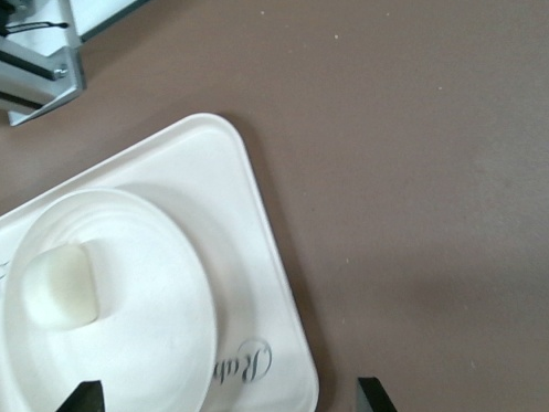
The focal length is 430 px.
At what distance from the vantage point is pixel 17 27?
38.7 cm

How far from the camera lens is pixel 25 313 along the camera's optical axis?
14.17 inches

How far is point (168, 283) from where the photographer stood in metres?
0.309

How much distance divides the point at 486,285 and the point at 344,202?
0.305 ft

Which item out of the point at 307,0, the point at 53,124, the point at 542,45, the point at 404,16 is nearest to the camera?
the point at 542,45

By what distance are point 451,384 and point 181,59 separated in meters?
0.283

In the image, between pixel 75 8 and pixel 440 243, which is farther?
pixel 75 8

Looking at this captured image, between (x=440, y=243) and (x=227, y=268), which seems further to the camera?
(x=227, y=268)

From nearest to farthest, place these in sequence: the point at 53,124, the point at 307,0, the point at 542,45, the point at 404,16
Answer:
the point at 542,45 → the point at 404,16 → the point at 307,0 → the point at 53,124

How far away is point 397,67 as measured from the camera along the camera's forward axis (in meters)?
0.264

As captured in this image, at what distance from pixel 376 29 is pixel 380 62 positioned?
0.021 m

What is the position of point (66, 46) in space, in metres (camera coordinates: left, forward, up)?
(0.171, 0.352, 0.131)

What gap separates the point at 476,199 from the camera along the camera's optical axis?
0.243 metres

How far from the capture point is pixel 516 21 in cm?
24.3

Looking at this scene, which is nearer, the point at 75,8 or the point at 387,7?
the point at 387,7

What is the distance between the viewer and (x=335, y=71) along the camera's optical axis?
27.8cm

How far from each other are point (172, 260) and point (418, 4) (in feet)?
0.754

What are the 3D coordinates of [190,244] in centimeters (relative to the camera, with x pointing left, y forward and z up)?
(6.0, 30.1, -2.8)

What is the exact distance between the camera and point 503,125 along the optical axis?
0.241 meters

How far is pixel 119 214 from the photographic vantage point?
1.067 feet

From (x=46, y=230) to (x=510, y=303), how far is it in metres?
0.331

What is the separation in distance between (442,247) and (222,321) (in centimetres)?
15.1

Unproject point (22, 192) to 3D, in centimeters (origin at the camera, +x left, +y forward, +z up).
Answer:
(22.6, 37.5, 1.2)
